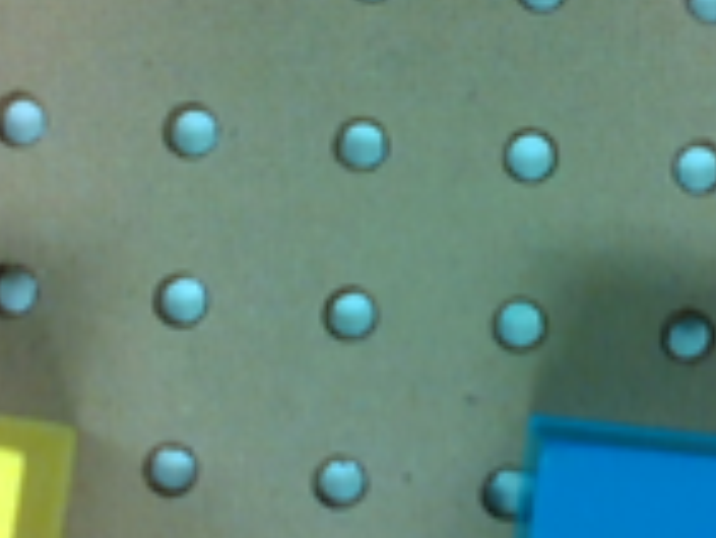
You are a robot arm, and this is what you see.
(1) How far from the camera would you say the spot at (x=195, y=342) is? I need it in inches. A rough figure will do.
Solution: approximately 9 in
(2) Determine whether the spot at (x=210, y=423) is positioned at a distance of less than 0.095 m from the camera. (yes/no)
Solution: no
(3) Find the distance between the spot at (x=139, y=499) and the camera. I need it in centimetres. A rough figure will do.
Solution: approximately 24 cm
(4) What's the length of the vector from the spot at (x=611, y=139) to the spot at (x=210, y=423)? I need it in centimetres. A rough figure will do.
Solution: approximately 7 cm
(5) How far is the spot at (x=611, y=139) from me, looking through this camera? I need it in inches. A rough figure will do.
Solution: approximately 9 in
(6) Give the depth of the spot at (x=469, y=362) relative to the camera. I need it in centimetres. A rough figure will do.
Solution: approximately 23 cm
